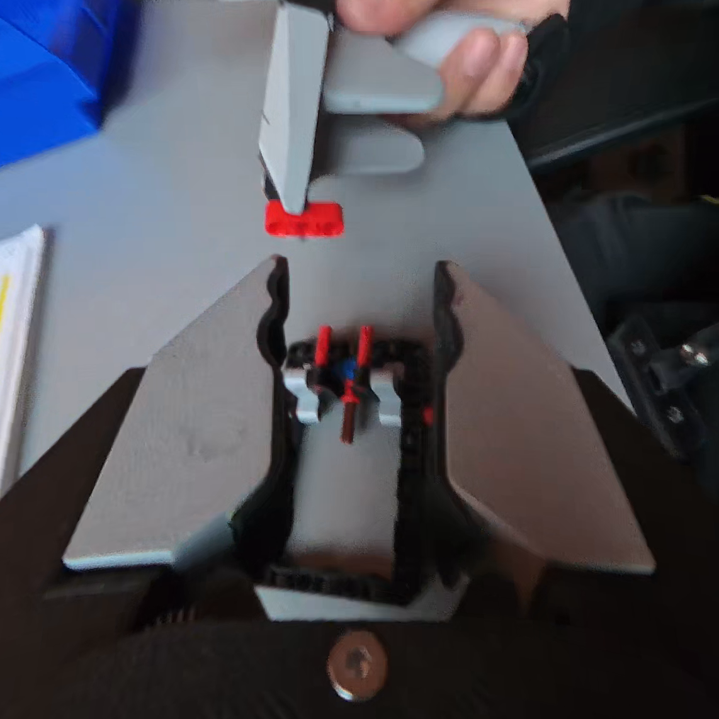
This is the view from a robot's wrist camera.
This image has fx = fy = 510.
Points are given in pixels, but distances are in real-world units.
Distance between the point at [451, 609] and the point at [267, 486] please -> 117 millimetres or so.
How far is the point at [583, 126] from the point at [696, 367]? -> roughly 145 millimetres
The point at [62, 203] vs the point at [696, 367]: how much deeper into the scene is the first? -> 87 millimetres, approximately.
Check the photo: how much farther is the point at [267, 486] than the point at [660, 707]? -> My estimate is 23 millimetres.
